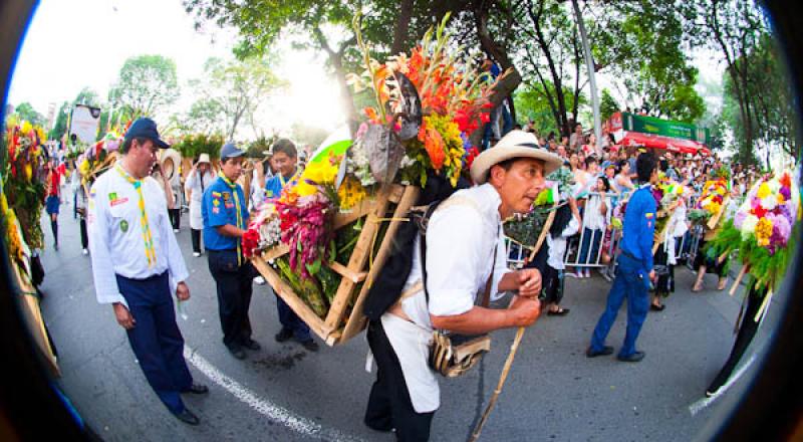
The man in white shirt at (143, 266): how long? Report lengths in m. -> 1.67
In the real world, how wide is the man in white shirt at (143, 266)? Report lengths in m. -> 0.51
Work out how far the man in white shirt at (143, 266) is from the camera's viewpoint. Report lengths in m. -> 2.96
